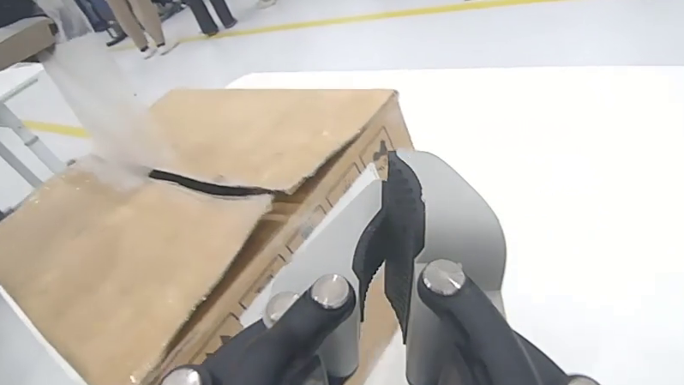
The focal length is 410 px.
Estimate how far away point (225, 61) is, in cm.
299.8
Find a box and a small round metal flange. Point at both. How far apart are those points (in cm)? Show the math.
Box: pixel (135, 282), depth ≈ 22.6 cm
Small round metal flange: pixel (444, 275), depth ≈ 8.8 cm
Gap across the image ≈ 15.6 cm
Depth gap = 22.6 - 8.8 = 13.8 cm
Distance = √(gap across the image² + depth gap²) = √(15.6² + 13.8²) = 20.8 cm
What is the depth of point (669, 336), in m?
0.27
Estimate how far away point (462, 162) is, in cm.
46.2
